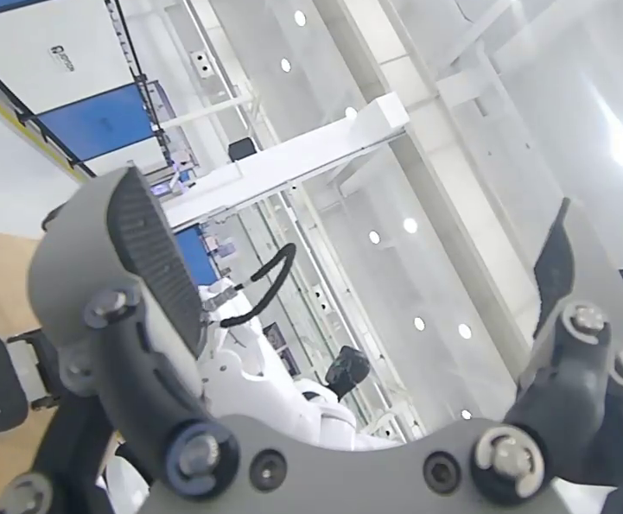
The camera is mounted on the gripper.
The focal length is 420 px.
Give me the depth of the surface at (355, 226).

Maybe 6972 mm.

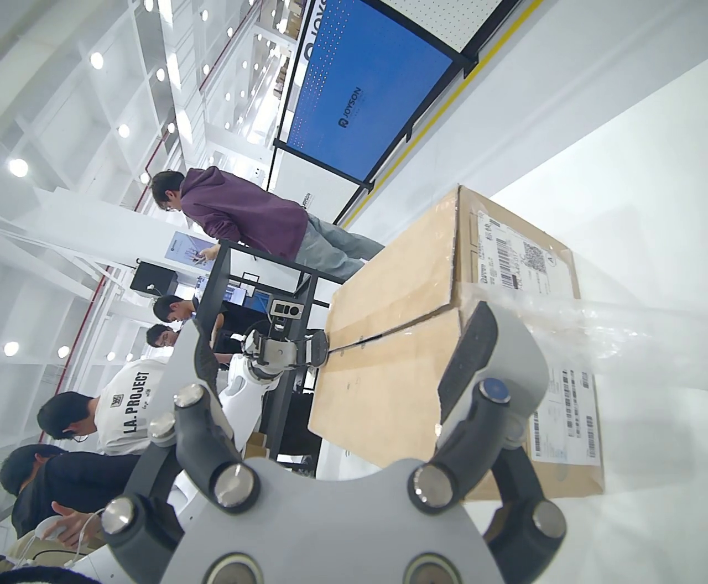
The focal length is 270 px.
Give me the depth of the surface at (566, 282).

Maybe 260 mm.

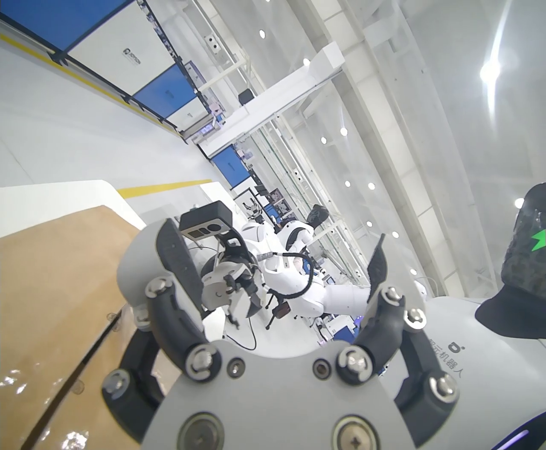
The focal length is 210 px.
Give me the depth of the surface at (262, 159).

Maybe 6780 mm.

